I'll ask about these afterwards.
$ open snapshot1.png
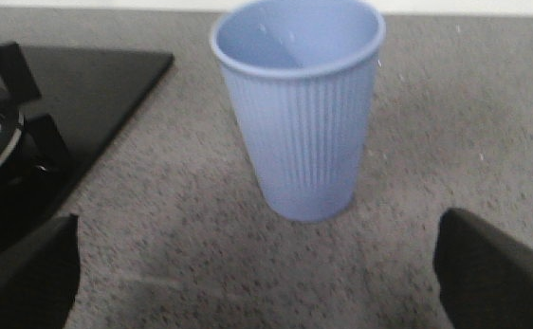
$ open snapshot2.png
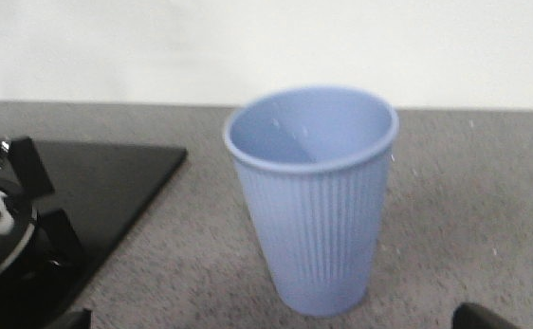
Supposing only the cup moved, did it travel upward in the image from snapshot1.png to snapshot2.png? no
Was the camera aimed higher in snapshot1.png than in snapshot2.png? no
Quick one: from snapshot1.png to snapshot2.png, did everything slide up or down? down
